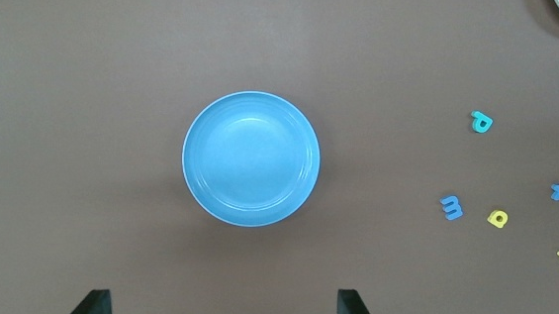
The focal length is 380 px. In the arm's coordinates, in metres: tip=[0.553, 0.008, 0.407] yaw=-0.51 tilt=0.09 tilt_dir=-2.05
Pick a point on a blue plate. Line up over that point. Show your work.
Blue plate: at (251, 146)
Where the gripper would land: (241, 145)
Error right in the image ≈ 0.014 m
Error up in the image ≈ -0.001 m
Image right, in the arm's axes = (cos(yaw), sin(yaw)) = (cos(-0.51), sin(-0.51)) = (0.873, -0.488)
Image up, in the arm's axes = (-sin(yaw), cos(yaw)) = (0.488, 0.873)
Move = error right · image right + error up · image up = 0.014 · (0.873, -0.488) + (-0.001) · (0.488, 0.873) = (0.012, -0.008) m
New position = tip + move = (0.553, 0.008) + (0.012, -0.008) = (0.565, 0.000) m
Length of the move = √(0.012² + (-0.008)²) = 0.014 m
Lined up already (within 0.02 m)? 0.014 < 0.02, so yes
